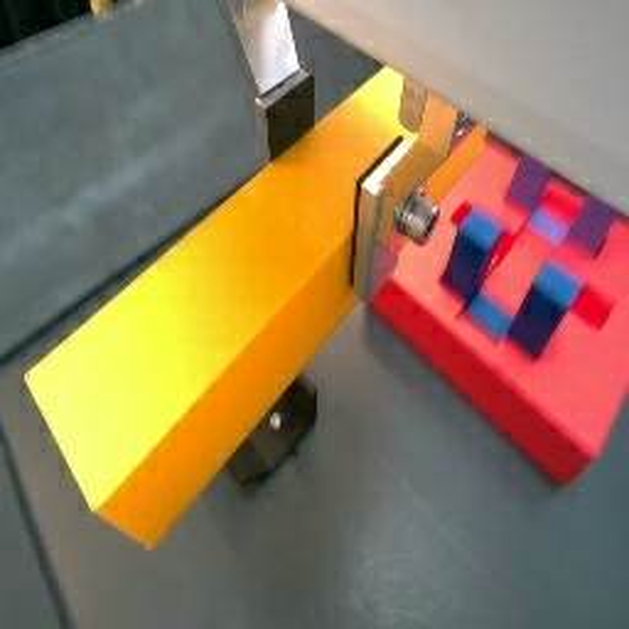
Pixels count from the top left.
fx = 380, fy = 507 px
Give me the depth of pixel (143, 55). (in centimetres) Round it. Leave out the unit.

48

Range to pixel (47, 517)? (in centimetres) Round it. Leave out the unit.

33

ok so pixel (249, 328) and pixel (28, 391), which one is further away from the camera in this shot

pixel (28, 391)

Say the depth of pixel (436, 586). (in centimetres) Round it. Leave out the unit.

30

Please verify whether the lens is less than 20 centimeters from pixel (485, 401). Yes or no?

No

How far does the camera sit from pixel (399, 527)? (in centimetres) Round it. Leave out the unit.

33

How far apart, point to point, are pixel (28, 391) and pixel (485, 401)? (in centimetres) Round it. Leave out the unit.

46

